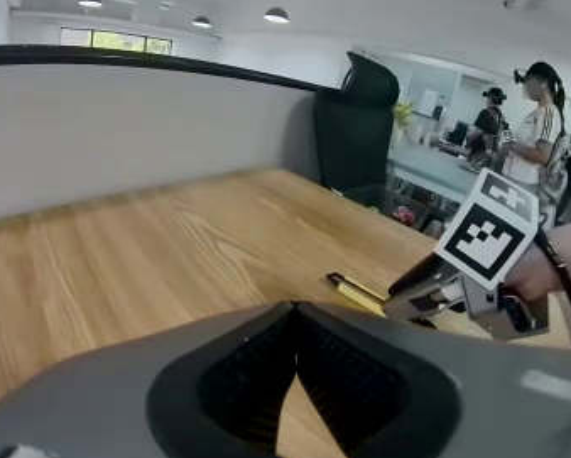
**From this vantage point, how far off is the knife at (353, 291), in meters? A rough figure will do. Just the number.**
0.35

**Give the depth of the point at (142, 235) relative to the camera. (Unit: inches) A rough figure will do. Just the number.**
15

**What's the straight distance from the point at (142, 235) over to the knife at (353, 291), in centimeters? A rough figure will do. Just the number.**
33

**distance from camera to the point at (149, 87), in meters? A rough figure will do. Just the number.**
0.41

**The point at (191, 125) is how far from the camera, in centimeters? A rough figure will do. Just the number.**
52

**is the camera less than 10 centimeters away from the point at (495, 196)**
No

